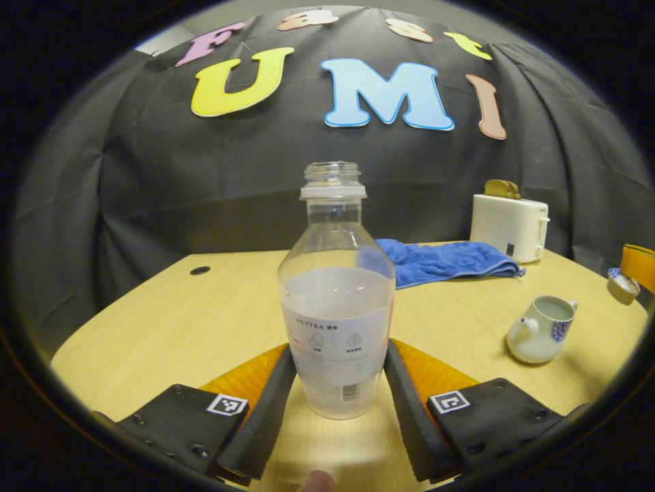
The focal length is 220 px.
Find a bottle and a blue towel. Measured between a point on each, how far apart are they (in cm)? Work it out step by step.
Bottle: at (337, 277), depth ≈ 9.3 cm
Blue towel: at (428, 264), depth ≈ 41.3 cm
Difference in the image plane ≈ 19.3 cm
Depth difference = 41.3 − 9.3 = 32.0 cm
Total distance = √(difference in the image plane² + depth difference²) = √(19.3² + 32.0²) = 37.4 cm
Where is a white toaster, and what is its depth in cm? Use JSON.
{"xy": [510, 221], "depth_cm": 39.8}
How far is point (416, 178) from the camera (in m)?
0.538
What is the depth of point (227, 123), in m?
0.476
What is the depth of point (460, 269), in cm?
38.0
